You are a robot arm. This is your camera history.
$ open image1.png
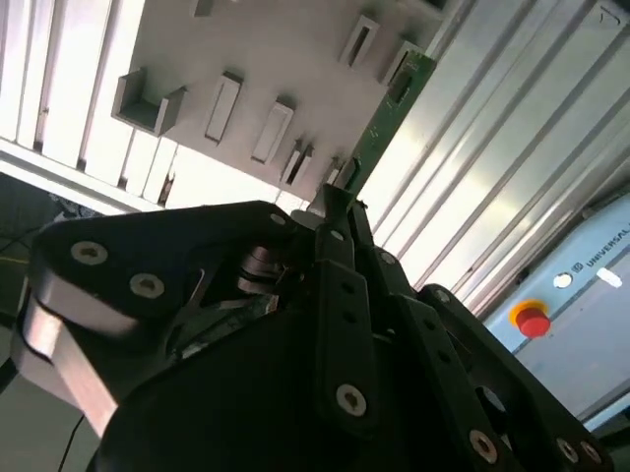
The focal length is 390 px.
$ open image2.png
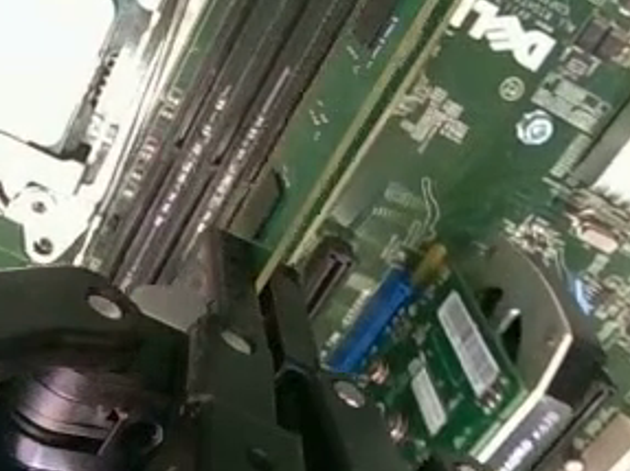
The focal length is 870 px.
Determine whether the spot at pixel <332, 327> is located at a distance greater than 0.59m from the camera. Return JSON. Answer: {"result": false}
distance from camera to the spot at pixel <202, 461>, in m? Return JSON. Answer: {"result_m": 0.088}
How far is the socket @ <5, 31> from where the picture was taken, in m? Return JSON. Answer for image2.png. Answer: {"result_m": 0.191}
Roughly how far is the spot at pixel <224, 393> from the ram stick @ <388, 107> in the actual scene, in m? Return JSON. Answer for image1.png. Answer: {"result_m": 0.141}
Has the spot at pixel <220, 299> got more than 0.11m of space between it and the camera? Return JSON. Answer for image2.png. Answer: {"result": true}
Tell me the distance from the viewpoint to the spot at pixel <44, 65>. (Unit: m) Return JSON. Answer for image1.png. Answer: {"result_m": 0.321}
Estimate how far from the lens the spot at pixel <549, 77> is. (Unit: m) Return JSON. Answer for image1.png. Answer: {"result_m": 0.315}
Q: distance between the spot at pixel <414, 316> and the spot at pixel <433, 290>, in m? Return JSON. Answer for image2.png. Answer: {"result_m": 0.008}
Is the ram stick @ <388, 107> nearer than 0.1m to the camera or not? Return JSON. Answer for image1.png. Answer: {"result": false}
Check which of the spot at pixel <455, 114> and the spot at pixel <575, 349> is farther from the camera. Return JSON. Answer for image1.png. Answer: {"result": "spot at pixel <575, 349>"}
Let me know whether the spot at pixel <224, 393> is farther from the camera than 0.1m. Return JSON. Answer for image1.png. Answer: {"result": false}
